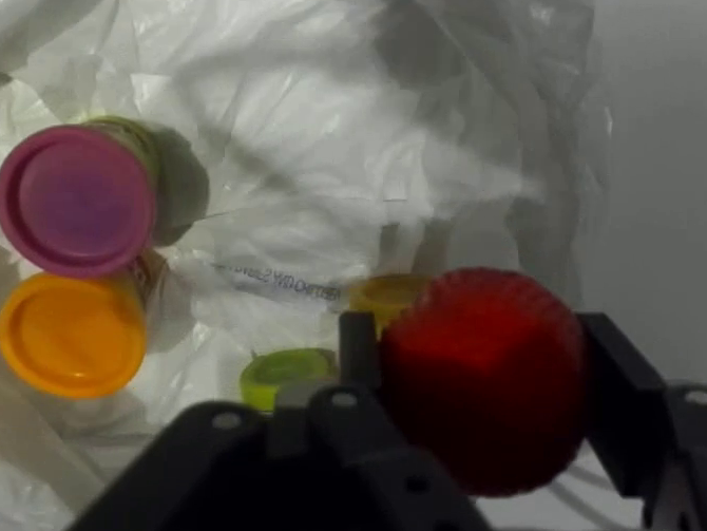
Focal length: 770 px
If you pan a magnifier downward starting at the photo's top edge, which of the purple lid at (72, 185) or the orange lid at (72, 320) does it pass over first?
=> The purple lid
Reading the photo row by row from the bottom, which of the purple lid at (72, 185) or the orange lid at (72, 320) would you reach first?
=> The orange lid
